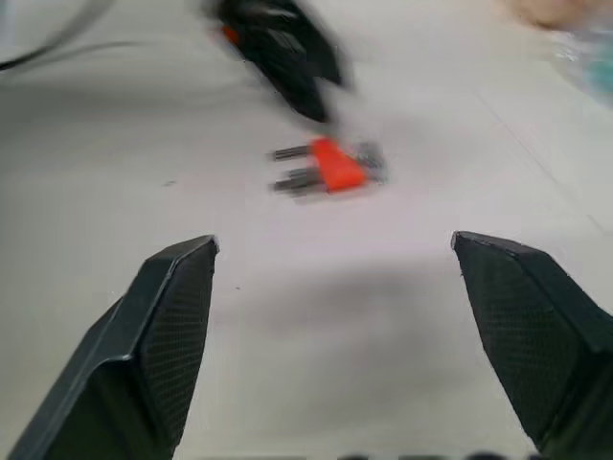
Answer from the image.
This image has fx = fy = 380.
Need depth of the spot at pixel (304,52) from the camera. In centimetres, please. 24.8
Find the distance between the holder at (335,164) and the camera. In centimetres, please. 24.5
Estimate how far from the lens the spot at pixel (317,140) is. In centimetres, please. 26.1
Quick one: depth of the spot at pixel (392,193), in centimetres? 24.1
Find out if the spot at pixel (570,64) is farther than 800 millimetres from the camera no
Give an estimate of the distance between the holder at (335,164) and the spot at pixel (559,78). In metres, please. 0.298
